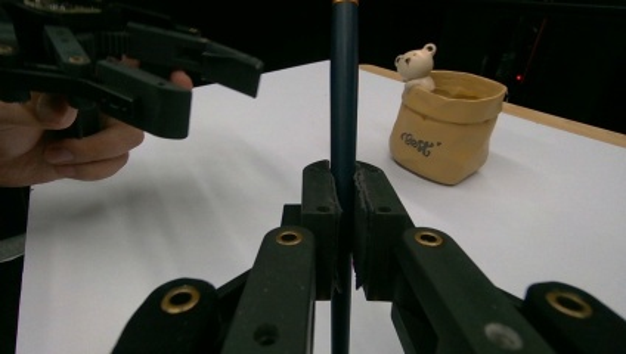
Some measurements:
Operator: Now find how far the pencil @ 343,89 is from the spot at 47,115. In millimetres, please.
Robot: 180 millimetres.
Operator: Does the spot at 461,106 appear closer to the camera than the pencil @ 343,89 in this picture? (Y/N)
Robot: N.
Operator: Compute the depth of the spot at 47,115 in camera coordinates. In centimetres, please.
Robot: 17.8 centimetres.
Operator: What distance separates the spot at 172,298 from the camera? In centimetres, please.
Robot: 5.5 centimetres.
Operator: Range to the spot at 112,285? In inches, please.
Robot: 7.6 inches.
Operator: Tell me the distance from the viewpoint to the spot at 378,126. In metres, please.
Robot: 0.382 metres.
